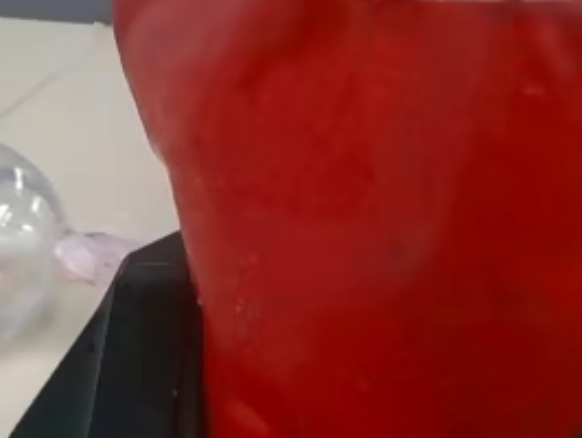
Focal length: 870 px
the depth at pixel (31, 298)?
0.274 metres.

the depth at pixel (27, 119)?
0.450 metres.

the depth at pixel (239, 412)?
0.065 metres.

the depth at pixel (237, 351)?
0.063 metres.

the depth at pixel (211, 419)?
0.067 metres.

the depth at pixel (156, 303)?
0.072 metres.

